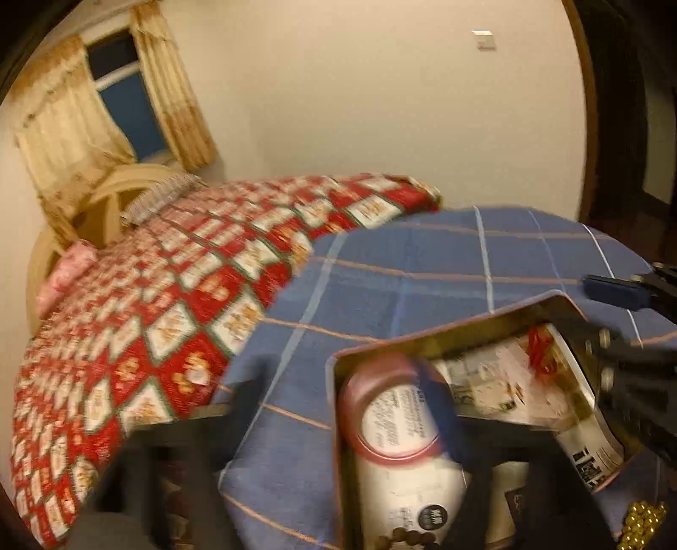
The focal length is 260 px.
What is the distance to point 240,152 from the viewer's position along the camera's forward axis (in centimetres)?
210.8

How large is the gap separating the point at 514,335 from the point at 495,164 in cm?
123.5

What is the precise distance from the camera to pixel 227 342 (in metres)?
0.291

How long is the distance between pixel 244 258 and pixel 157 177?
1827mm

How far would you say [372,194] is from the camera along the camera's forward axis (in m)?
0.506

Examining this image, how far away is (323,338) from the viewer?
9.67 inches

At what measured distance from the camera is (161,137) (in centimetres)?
156.4

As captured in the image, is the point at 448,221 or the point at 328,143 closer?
the point at 448,221

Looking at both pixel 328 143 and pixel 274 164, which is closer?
pixel 328 143

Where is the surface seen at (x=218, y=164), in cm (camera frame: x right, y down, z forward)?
(-105.5, -99.0, 199.6)

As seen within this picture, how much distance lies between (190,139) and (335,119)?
1172mm

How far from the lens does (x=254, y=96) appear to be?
1760 millimetres

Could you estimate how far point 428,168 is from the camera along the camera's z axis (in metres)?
1.341

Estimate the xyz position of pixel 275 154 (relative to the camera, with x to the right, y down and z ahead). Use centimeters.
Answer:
(-56.2, -107.7, 211.5)

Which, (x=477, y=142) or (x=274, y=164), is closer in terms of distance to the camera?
(x=477, y=142)

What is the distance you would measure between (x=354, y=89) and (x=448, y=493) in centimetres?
169.6

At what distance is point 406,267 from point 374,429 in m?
0.184

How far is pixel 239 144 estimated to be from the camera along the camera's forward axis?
2078 millimetres

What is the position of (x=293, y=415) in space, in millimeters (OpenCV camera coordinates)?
(-36, 112, 187)

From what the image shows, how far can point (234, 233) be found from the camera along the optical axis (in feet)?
1.688

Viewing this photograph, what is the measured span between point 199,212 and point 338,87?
3.761 ft

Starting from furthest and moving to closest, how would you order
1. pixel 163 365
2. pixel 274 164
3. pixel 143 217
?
pixel 274 164
pixel 143 217
pixel 163 365

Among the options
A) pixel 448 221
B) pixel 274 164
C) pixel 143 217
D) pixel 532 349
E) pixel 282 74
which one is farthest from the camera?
pixel 274 164
